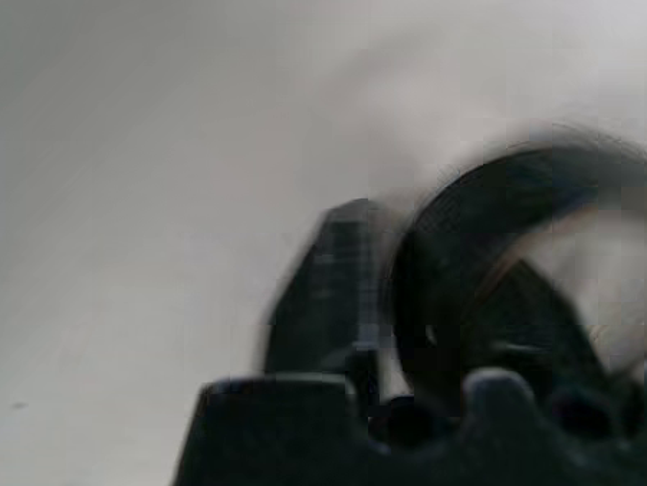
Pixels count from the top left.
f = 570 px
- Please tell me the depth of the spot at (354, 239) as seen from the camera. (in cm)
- It's roughly 8.8cm from the lens.
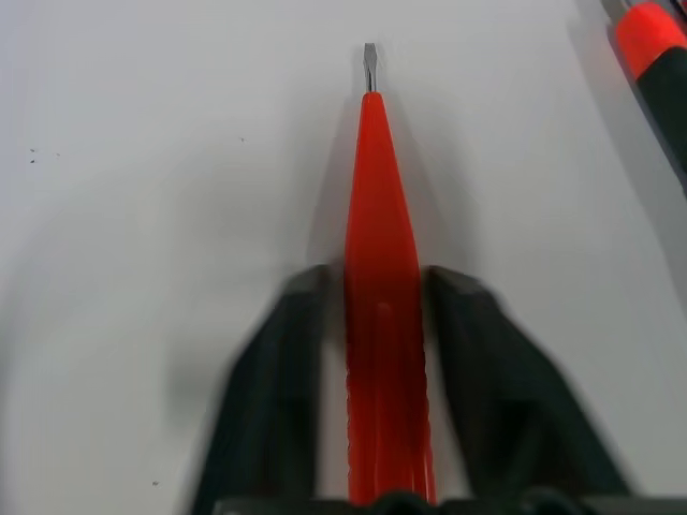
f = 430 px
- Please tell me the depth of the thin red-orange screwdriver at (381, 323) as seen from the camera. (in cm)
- It's roughly 9.4cm from the lens.
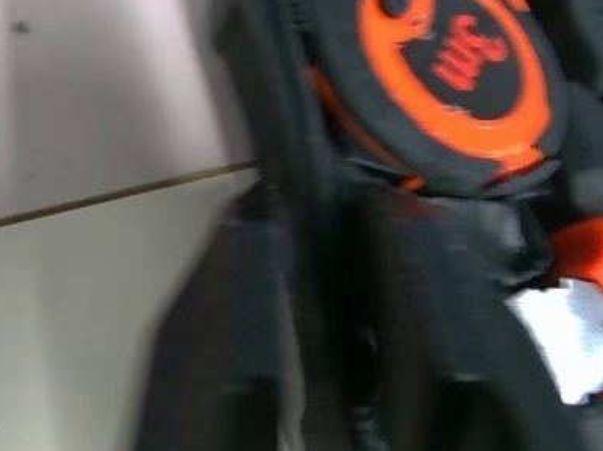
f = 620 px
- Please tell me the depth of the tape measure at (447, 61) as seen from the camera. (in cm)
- It's roughly 11.2cm from the lens.
